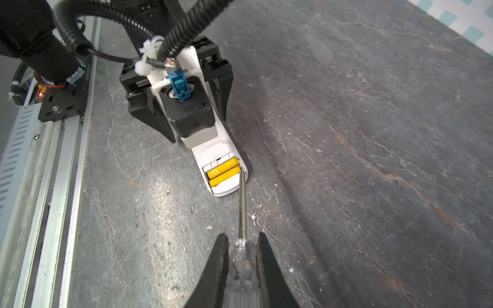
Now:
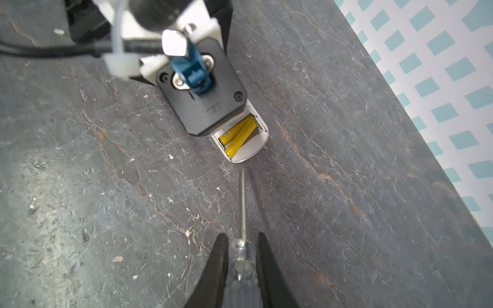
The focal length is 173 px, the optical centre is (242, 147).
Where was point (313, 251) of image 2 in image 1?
[380, 252]
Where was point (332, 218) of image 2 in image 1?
[406, 222]
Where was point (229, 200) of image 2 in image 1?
[285, 195]
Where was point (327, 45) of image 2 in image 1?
[390, 42]
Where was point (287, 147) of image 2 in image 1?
[343, 149]
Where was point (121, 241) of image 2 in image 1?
[211, 216]
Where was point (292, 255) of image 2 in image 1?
[352, 251]
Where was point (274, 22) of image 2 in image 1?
[324, 40]
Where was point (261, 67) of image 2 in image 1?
[311, 82]
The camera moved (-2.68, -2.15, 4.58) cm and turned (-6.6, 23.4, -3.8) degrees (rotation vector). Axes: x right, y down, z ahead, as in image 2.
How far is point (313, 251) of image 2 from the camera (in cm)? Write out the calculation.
Same point in image 1: (380, 252)
Lens distortion: small, but non-square pixels can throw off triangulation
Depth ≈ 19.9 cm
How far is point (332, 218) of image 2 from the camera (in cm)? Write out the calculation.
Same point in image 1: (406, 222)
Lens distortion: small
With the camera's turn undone = (406, 222) rotated by (6.6, -23.4, 3.8) degrees = (299, 192)
Disparity in x = 299 - 332 = -33 px
Pixels from centre = 299 - 242 = 57 px
Depth = (focal length × move right - pixels from centre × move ahead) / disparity = (173 × (-2.68) - 57 × 4.58) / (-33) = (-463.64 - 261.06) / (-33) = -724.7 / (-33) = 22.0 cm
